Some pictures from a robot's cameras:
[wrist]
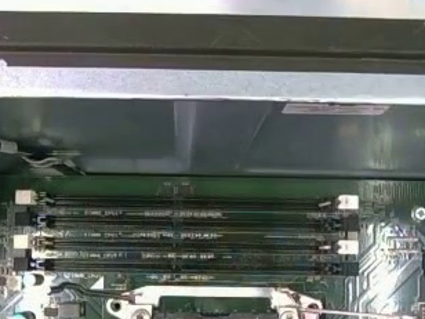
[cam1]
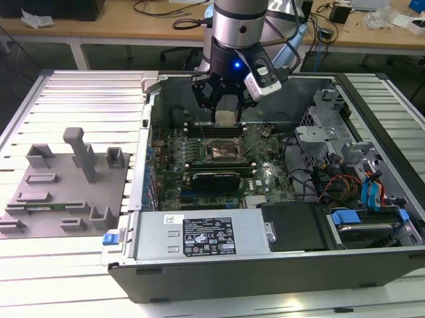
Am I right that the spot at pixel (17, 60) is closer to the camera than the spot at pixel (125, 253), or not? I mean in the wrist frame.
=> Yes
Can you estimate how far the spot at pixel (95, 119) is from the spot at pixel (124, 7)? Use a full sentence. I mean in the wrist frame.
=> The actual distance between the spot at pixel (124, 7) and the spot at pixel (95, 119) is close to 16.6 centimeters.
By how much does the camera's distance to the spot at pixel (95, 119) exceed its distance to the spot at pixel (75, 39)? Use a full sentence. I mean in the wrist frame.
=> Subtracting the depth of the spot at pixel (75, 39) from that of the spot at pixel (95, 119) gives 3.5 centimeters.
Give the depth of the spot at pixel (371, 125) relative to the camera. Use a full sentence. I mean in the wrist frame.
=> The spot at pixel (371, 125) sits 17.8 centimeters from the camera.
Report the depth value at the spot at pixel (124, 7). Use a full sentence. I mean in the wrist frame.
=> In camera coordinates, the spot at pixel (124, 7) has a depth of 30.4 centimeters.
